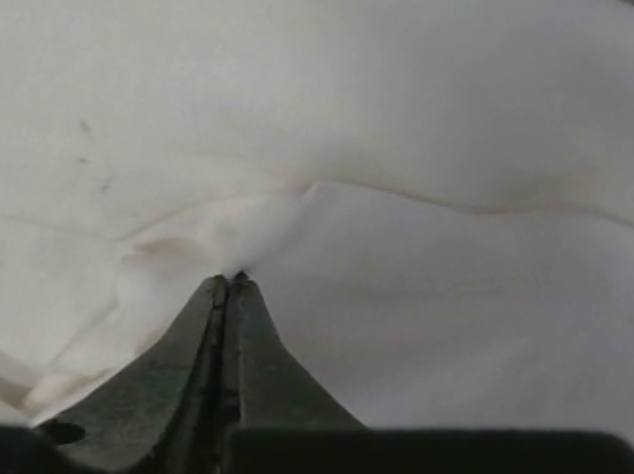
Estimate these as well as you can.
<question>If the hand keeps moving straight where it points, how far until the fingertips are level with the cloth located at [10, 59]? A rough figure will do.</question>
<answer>Still 4 centimetres.</answer>
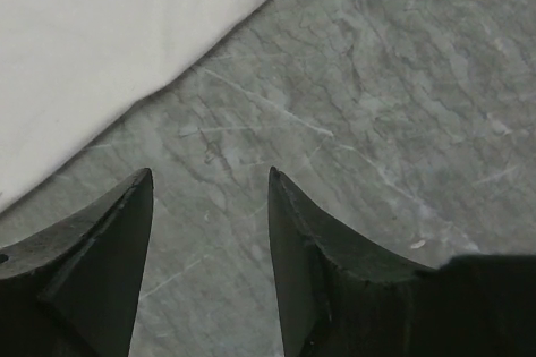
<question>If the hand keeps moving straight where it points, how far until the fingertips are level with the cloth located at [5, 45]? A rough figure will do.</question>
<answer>Still 12 centimetres.</answer>
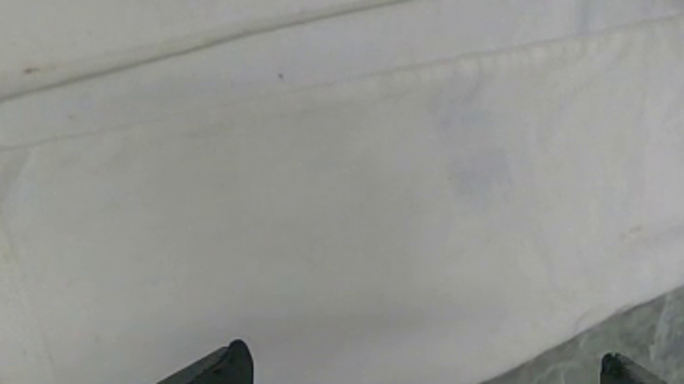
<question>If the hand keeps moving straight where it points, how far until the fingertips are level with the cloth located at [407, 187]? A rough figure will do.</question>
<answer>Still 14 centimetres.</answer>
